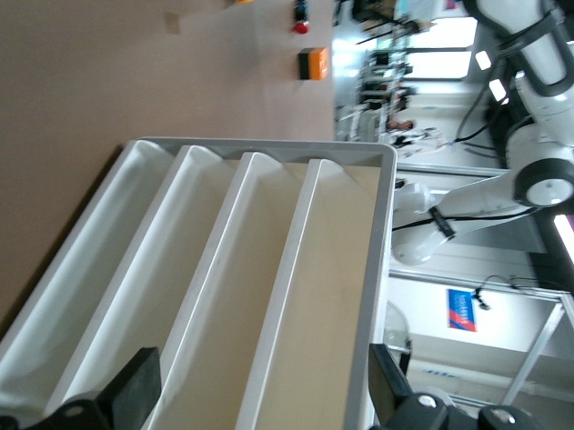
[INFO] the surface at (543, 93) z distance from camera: 54.5 centimetres.
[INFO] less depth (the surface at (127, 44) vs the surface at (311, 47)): The surface at (127, 44).
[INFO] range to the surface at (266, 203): 38.4 centimetres.
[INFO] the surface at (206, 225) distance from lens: 39.5 centimetres.
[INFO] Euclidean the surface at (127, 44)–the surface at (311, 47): 77.8 centimetres.
